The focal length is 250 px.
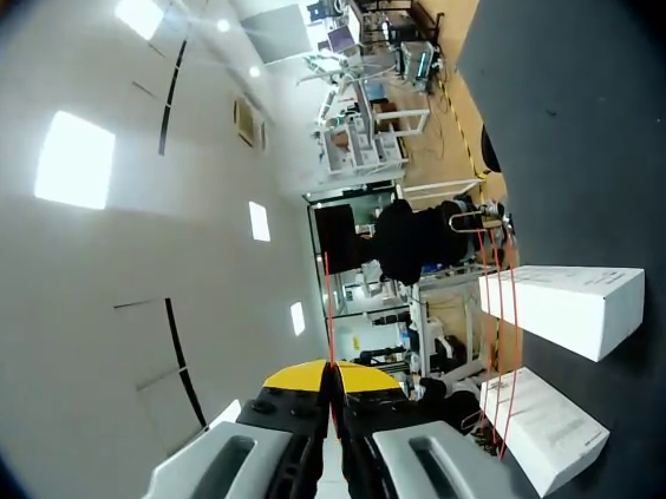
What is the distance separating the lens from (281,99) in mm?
4701

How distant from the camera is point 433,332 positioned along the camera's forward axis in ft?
11.840

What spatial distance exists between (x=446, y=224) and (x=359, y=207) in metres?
4.823

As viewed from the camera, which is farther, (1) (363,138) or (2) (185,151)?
(1) (363,138)

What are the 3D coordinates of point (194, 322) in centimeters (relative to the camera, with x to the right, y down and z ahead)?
(-125.8, 65.8, 193.8)

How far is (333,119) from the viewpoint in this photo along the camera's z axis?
2.478 m

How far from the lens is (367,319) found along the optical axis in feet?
18.195

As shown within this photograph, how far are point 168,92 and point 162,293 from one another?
1.962 meters

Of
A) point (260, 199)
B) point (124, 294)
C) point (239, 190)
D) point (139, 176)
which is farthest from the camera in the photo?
point (260, 199)

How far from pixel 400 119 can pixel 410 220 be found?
3.231m

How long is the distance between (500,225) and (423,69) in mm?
1659

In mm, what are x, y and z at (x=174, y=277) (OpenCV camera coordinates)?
(-1348, 234, 1798)

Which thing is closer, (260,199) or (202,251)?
(202,251)

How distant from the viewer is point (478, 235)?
1.357m

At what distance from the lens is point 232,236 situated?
2896 mm

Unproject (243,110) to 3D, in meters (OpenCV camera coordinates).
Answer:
(-1.476, -2.323, 3.489)

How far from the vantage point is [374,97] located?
4475 millimetres

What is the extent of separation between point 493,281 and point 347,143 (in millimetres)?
4564

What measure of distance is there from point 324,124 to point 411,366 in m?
2.487

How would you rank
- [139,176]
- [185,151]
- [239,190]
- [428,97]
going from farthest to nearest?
[239,190] → [428,97] → [185,151] → [139,176]

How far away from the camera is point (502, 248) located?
5.213ft

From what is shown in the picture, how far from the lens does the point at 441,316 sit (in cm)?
369.1

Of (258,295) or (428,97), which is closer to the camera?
(428,97)
